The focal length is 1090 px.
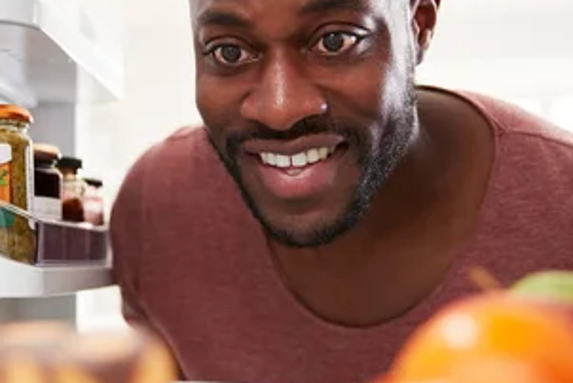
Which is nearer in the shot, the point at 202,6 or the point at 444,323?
the point at 444,323

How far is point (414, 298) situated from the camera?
5.18 ft

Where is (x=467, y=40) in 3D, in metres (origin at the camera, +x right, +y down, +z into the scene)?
(0.81, -0.67, 5.02)

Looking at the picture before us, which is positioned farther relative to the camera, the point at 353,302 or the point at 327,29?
the point at 353,302

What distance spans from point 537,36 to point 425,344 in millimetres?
4786

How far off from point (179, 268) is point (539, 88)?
3773mm

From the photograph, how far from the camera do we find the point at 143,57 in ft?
15.3

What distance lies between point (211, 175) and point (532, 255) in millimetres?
544

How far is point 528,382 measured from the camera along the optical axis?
397mm

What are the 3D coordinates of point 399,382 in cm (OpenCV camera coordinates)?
(5, 8, 46)

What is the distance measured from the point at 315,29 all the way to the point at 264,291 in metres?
0.47

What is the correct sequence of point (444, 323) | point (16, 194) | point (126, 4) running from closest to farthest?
1. point (444, 323)
2. point (16, 194)
3. point (126, 4)

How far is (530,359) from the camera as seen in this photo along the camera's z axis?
42cm

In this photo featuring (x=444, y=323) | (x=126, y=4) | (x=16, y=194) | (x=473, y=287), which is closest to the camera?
(x=444, y=323)

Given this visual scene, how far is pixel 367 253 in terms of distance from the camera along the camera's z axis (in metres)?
1.65

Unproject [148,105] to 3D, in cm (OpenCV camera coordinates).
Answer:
(-59, -37, 465)

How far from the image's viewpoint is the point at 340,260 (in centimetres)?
167

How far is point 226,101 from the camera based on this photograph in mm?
1499

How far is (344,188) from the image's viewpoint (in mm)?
1526

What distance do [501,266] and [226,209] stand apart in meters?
0.45

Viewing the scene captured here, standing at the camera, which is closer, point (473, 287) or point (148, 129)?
point (473, 287)

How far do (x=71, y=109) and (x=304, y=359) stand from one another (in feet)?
1.99

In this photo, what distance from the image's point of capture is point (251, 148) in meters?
1.48
